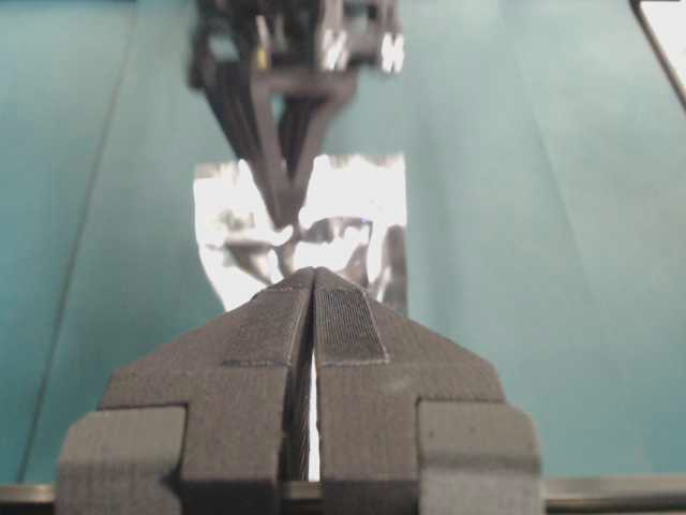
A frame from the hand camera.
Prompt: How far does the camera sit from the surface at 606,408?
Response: approximately 33.9 cm

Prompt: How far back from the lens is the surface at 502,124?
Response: approximately 47.1 cm

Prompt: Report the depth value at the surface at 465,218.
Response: approximately 43.1 cm

